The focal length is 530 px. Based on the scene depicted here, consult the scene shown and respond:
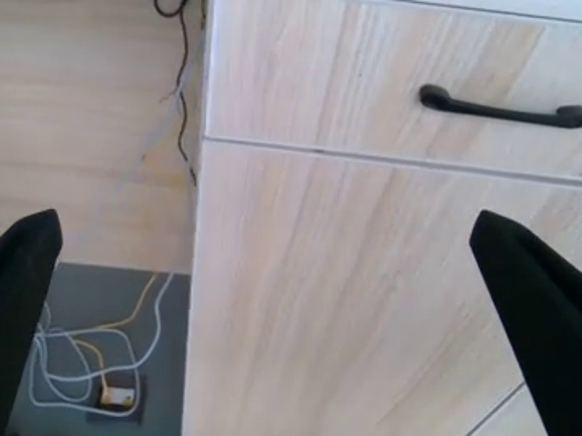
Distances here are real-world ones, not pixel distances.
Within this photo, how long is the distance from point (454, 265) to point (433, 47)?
0.24 m

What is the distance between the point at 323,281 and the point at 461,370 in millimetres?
266

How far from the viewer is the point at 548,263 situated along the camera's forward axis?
0.11m

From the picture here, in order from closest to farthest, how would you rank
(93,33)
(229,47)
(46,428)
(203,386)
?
(229,47)
(203,386)
(93,33)
(46,428)

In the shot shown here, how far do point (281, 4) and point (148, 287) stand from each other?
1.04 metres

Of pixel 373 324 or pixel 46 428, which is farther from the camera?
pixel 46 428

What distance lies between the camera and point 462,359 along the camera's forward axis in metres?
0.69

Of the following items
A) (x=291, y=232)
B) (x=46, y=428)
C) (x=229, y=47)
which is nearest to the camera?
(x=229, y=47)

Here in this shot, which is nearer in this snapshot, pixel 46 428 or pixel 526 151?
pixel 526 151

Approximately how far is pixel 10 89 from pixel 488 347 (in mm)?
885

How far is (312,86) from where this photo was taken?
39.6 cm

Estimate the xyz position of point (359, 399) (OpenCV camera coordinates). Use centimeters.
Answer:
(9.6, 25.7, 77.7)

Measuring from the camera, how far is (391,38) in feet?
1.22

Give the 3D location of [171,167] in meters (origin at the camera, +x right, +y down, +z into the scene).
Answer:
(-0.240, -0.100, 1.105)

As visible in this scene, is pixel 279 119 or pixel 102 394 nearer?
pixel 279 119

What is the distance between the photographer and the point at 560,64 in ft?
1.28

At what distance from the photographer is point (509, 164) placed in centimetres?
45.5

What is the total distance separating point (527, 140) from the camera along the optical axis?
17.23 inches

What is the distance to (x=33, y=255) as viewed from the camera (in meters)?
0.10

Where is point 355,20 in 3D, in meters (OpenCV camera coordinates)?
(0.041, -0.124, 0.361)

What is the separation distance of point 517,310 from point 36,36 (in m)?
0.97

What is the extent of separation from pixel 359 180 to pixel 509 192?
0.410 feet

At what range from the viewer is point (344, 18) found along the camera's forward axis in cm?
36.0
